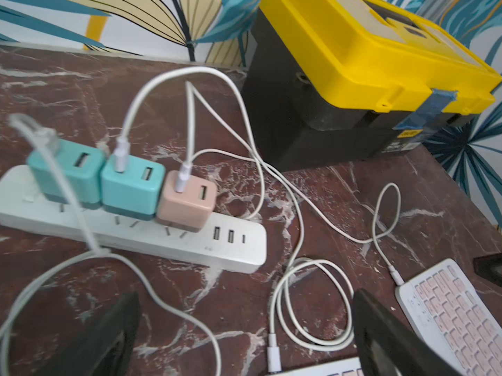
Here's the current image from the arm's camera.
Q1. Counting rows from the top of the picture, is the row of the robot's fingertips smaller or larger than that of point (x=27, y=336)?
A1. smaller

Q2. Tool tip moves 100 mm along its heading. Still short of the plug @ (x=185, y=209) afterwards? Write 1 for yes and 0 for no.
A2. 0

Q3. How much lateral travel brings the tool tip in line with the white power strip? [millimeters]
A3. left 13 mm

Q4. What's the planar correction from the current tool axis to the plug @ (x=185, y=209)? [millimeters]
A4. left 44 mm and down 21 mm

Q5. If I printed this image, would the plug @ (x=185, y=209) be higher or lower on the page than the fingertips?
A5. higher

